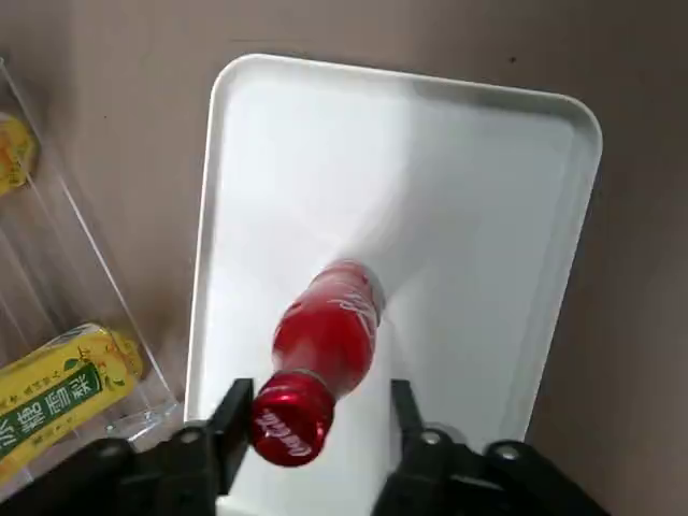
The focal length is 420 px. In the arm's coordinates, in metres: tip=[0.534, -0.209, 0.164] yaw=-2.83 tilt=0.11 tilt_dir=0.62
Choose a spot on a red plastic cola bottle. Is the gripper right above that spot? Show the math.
Red plastic cola bottle: pixel (324, 346)
Spot straight below the gripper: (323, 399)
Offset right in the picture ~ -0.004 m
Offset up in the picture ~ 0.011 m
Picture right, in the arm's axes = (cos(yaw), sin(yaw)) = (cos(-2.83), sin(-2.83)) = (-0.952, -0.307)
Picture up, in the arm's axes = (-sin(yaw), cos(yaw)) = (0.307, -0.952)
Move = offset right * picture right + offset up * picture up = -0.004 * (-0.952, -0.307) + 0.011 * (0.307, -0.952) = (0.007, -0.009) m
New position = tip + move = (0.534, -0.209) + (0.007, -0.009) = (0.541, -0.218) m
Distance to move = sqrt(0.007**2 + (-0.009)**2) = 0.011 m
Lined up (within 0.02 m)? 0.011 < 0.02, so yes
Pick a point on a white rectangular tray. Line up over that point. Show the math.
White rectangular tray: pixel (453, 185)
Spot straight below the gripper: (323, 399)
Offset right in the picture ~ 0.067 m
Offset up in the picture ~ 0.083 m
Picture right, in the arm's axes = (cos(yaw), sin(yaw)) = (cos(-2.83), sin(-2.83)) = (-0.952, -0.307)
Picture up, in the arm's axes = (-sin(yaw), cos(yaw)) = (0.307, -0.952)
Move = offset right * picture right + offset up * picture up = 0.067 * (-0.952, -0.307) + 0.083 * (0.307, -0.952) = (-0.038, -0.100) m
New position = tip + move = (0.534, -0.209) + (-0.038, -0.100) = (0.496, -0.309) m
Distance to move = sqrt((-0.038)**2 + (-0.100)**2) = 0.107 m
Lined up before the move (within 0.02 m)? 0.107 >= 0.02, so no
